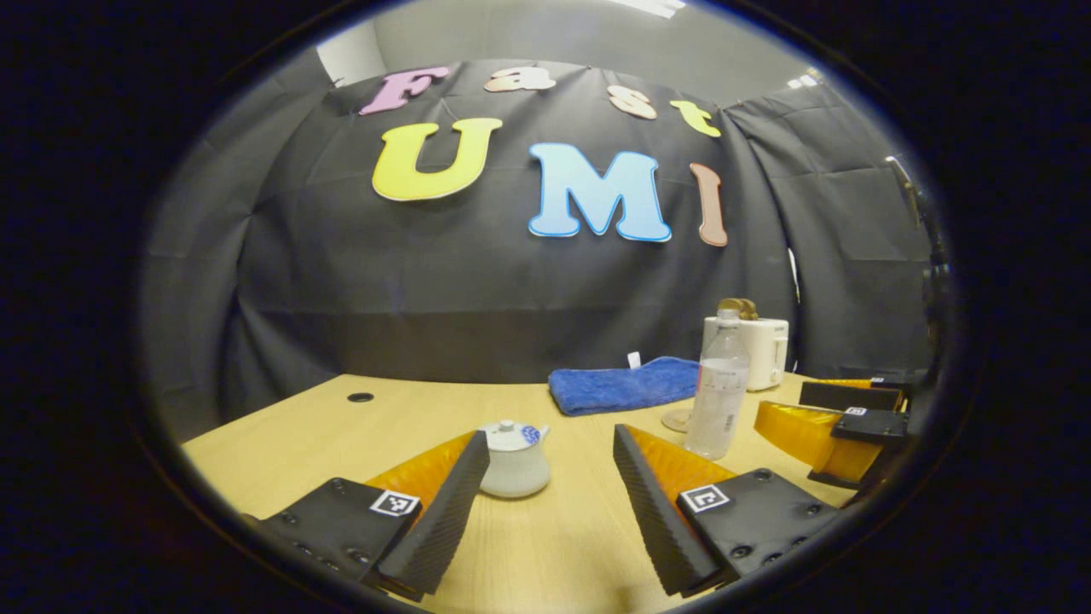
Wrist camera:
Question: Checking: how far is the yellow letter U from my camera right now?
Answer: The distance between the lens and the yellow letter U is 55.4 cm.

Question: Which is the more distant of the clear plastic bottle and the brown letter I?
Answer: Checking the clear plastic bottle against the brown letter I, the farther from the camera turns out to be the brown letter I.

